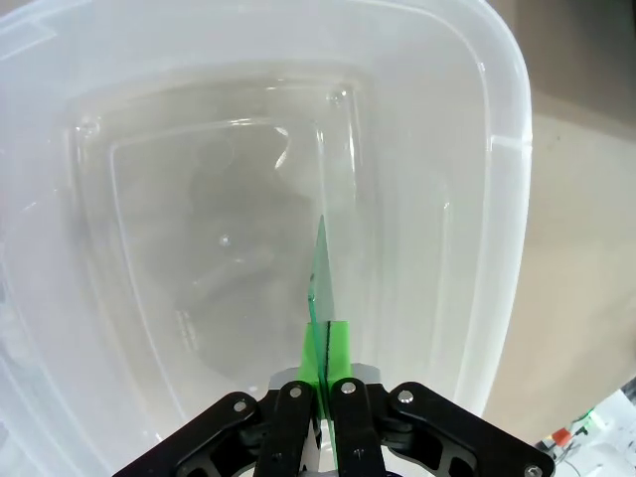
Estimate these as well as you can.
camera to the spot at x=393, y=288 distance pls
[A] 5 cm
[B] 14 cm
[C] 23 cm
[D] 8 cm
C
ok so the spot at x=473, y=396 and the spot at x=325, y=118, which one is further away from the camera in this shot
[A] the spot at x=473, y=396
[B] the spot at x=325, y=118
B
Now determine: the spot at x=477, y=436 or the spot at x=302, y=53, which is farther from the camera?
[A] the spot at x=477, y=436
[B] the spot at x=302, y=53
B
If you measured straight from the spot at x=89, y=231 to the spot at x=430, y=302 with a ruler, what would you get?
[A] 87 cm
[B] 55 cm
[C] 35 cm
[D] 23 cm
D
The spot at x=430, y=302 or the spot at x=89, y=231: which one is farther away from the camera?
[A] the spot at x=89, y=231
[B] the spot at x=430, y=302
B
